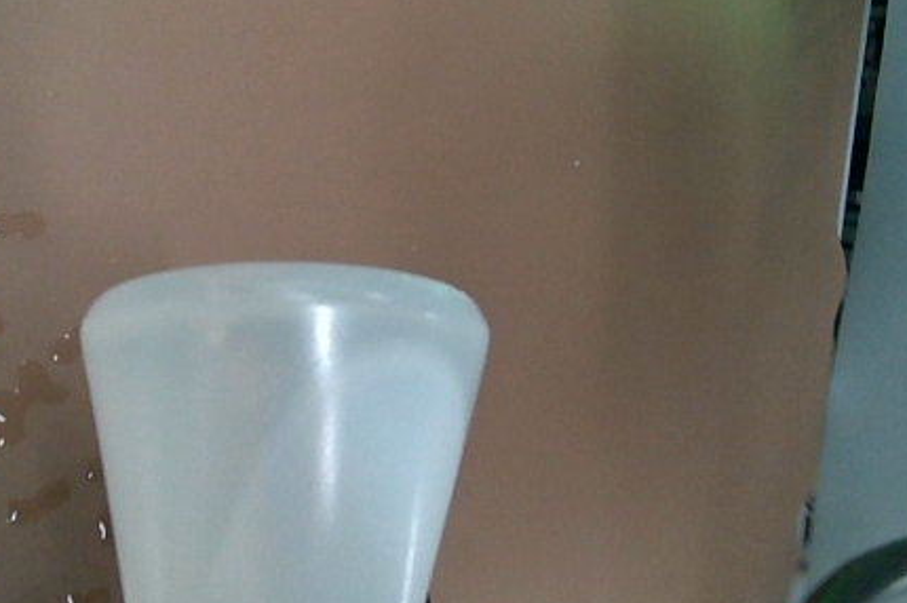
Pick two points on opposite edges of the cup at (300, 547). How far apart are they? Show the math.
Real span ≈ 5.1 cm
Opposite edges: (117, 547), (437, 547)
Span in the image = 437 − 117 = 320 px
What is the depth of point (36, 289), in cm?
33.1
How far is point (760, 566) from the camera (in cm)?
81.7
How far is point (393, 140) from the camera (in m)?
0.42
